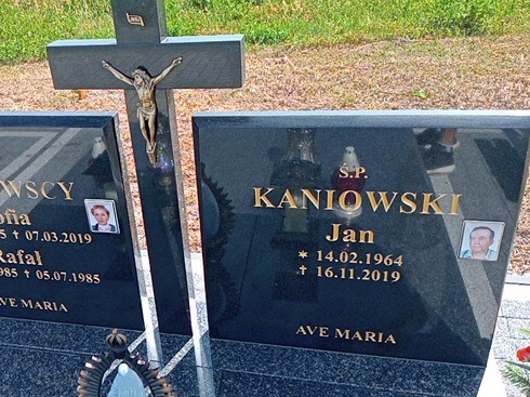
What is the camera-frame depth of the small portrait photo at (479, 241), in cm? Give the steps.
Edges: (461, 240), (501, 240)
Actual size parallel to the image plane ≈ 8.7 cm
Size in the image = 501 − 461 = 40 px
Focal length ≈ 560 px
Distance from the camera = focal length × actual size ÷ size in the image = 560 × 8.7 ÷ 40 = 121.8 cm
